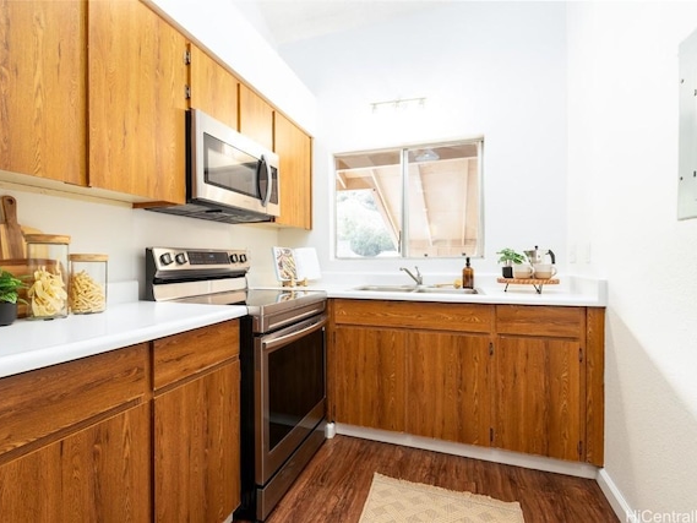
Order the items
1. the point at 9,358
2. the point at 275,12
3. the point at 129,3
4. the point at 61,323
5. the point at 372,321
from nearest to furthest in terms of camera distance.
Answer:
the point at 9,358 < the point at 61,323 < the point at 129,3 < the point at 372,321 < the point at 275,12

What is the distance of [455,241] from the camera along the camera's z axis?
2.81 m

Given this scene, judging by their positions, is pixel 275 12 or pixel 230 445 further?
pixel 275 12

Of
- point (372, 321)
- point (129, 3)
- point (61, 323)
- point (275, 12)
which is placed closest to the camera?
point (61, 323)

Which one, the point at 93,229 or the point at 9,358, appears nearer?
the point at 9,358

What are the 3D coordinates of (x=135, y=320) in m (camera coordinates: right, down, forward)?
(-0.71, 0.20, 1.16)

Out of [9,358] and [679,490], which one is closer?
[9,358]

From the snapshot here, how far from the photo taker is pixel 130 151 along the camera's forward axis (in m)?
1.35

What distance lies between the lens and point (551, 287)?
7.97 ft

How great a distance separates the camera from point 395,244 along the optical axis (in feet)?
9.54

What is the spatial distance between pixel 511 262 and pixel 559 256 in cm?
41

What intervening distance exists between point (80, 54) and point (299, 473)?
2012 mm

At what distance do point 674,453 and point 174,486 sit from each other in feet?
5.24

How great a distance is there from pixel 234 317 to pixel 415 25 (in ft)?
8.52

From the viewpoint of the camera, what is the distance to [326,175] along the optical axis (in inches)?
116

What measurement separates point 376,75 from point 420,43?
385 millimetres

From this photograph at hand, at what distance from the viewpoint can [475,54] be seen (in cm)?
262

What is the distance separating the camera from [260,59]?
7.01ft

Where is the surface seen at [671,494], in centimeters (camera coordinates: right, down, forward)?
(104, 75, 120)

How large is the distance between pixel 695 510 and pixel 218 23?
261 cm

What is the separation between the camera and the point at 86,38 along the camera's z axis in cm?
118

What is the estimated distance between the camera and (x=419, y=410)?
6.81ft

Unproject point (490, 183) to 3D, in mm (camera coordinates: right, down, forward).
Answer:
(1006, -558, 2586)
